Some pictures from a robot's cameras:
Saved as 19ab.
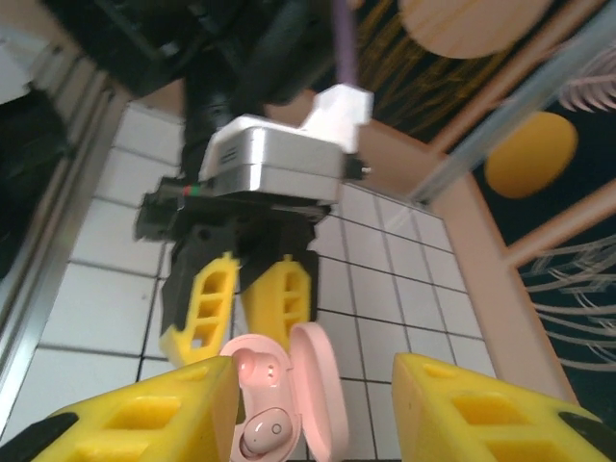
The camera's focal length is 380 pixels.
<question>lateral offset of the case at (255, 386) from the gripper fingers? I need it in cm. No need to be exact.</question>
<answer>3 left</answer>
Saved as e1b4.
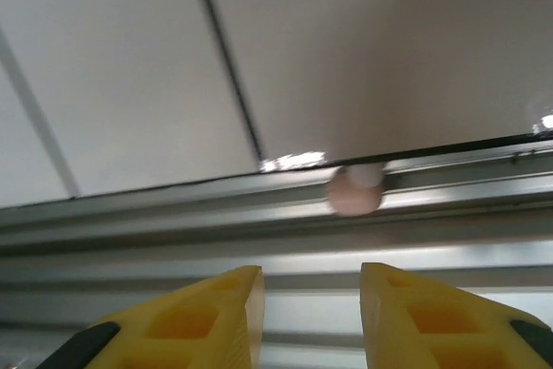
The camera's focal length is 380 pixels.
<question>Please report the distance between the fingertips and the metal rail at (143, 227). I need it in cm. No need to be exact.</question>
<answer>12</answer>
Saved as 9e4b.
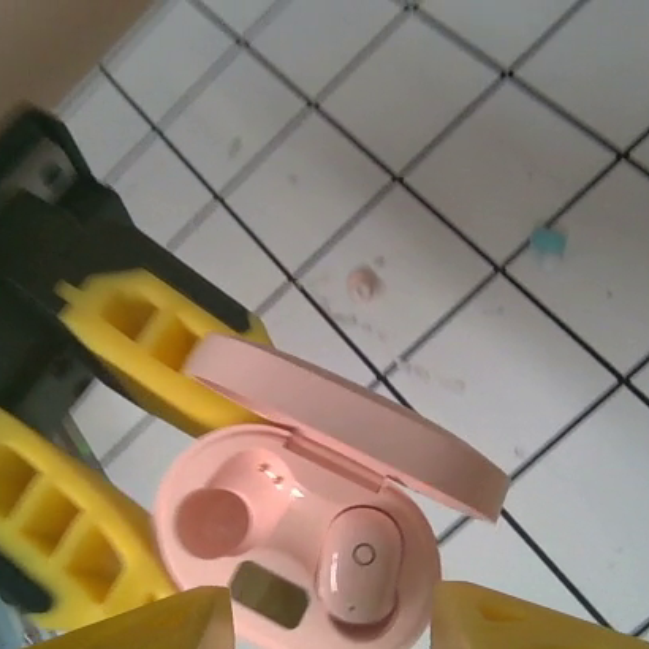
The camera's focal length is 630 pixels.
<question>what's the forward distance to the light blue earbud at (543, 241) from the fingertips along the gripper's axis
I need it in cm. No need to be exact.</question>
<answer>32</answer>
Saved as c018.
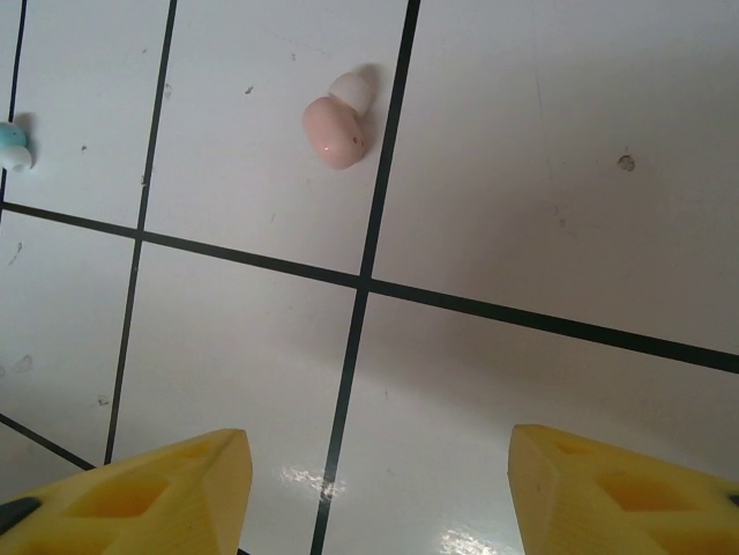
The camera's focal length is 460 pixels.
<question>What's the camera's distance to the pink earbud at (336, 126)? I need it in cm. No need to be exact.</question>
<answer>13</answer>
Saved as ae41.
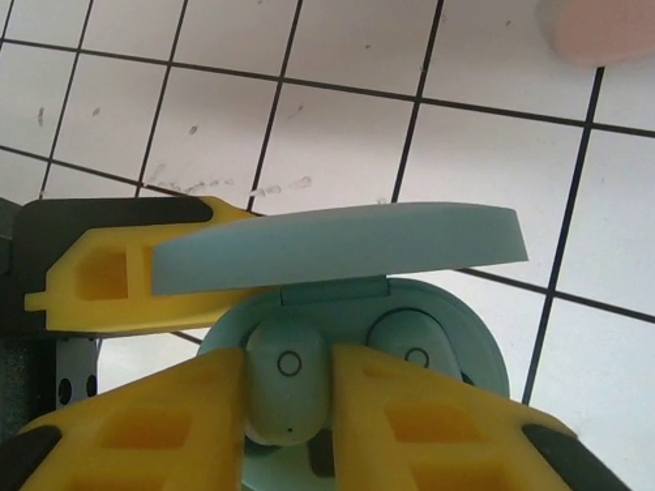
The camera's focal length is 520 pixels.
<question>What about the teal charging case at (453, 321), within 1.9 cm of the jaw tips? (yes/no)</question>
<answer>No.</answer>
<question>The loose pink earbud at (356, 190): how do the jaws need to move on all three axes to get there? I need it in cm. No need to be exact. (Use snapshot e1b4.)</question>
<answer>2 right, 0 up and 4 forward</answer>
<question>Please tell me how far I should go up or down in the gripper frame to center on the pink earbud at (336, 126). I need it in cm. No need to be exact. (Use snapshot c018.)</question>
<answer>5 up</answer>
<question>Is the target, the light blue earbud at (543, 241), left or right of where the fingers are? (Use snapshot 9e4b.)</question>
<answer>right</answer>
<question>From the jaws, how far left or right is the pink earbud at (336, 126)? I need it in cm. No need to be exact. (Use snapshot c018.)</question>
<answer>1 left</answer>
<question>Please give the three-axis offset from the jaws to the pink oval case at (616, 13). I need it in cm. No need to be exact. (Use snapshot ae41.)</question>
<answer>19 right, 3 up and 24 forward</answer>
